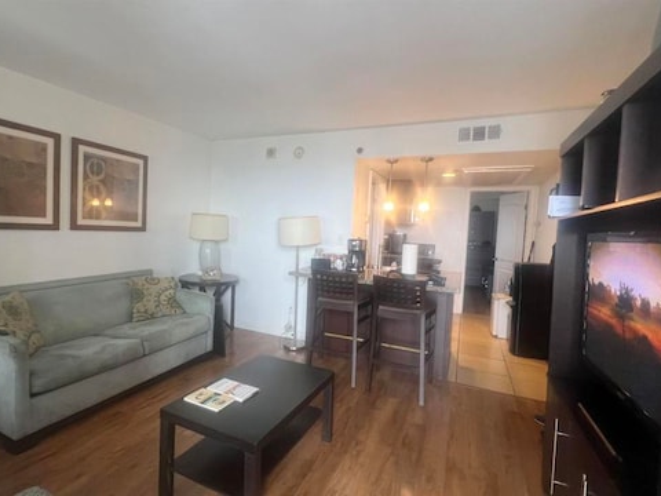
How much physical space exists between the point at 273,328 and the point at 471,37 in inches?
142

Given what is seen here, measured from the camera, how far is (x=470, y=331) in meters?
5.27

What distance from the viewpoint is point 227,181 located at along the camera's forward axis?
15.4ft

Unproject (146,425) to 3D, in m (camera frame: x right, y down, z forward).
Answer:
(-1.26, 1.20, 2.31)

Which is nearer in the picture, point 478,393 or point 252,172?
point 478,393

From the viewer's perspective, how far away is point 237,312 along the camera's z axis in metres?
4.70

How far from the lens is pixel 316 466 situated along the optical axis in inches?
81.7

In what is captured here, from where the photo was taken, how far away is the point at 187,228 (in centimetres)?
440

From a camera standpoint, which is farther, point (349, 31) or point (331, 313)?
point (331, 313)

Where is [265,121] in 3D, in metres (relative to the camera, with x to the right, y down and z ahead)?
(-0.73, -1.38, 3.86)

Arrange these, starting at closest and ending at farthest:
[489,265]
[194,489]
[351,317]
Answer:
[194,489]
[351,317]
[489,265]

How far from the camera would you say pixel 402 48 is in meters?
2.28

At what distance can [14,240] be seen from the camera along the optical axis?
2.58m

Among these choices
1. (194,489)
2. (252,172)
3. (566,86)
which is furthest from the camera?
(252,172)

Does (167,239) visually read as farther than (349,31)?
Yes

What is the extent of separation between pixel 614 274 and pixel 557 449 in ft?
3.01

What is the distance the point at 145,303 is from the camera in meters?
3.22

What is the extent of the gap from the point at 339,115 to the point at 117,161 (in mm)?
2272

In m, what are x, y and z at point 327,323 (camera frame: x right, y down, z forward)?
(-0.06, 0.83, 3.99)

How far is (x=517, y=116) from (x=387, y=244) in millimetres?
3326

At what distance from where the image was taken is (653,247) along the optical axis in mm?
1456

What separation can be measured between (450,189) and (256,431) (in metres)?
5.81

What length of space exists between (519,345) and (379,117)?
295cm
